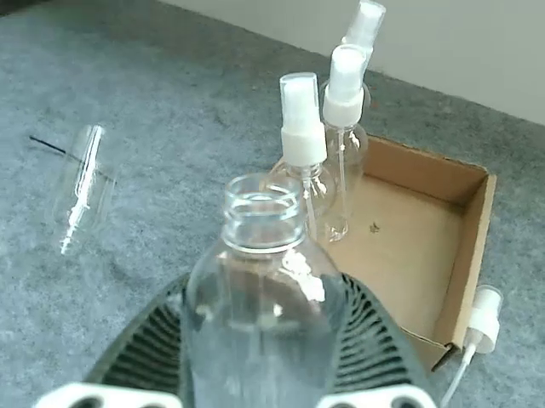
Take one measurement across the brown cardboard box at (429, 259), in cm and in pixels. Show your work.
Real span ≈ 9.7 cm
Edge pixels: (346, 236), (478, 273)
Span in pixels = √((478 − 346)² + (273 − 236)²) = 137 px
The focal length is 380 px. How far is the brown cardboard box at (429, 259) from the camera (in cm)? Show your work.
Distance = focal length × real span ÷ span in pixels = 380 × 9.7 ÷ 137 = 26.9 cm
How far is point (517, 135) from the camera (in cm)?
39.5
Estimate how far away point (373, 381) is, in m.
0.082
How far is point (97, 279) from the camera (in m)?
0.272
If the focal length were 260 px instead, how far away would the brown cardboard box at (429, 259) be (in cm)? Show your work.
Distance = focal length × real span ÷ span in pixels = 260 × 9.7 ÷ 137 = 18.4 cm
